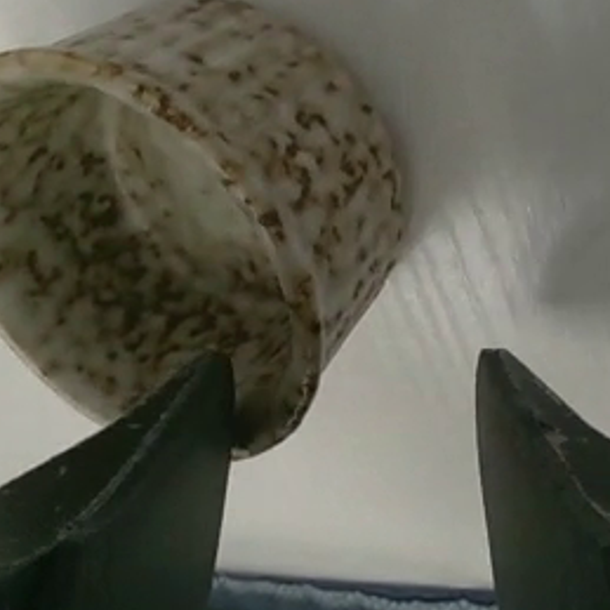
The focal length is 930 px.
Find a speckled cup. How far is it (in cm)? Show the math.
Location: (177, 191)
Edge pixels: (47, 382), (269, 10)
Size in pixels = √((269 − 47)² + (382 − 10)²) = 433 px
Actual size ≈ 7.2 cm
Depth = focal length × actual size / size in pixels = 930 × 7.2 / 433 = 15.5 cm
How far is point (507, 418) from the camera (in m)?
0.111
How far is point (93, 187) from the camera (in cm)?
16.0
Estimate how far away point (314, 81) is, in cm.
13.6
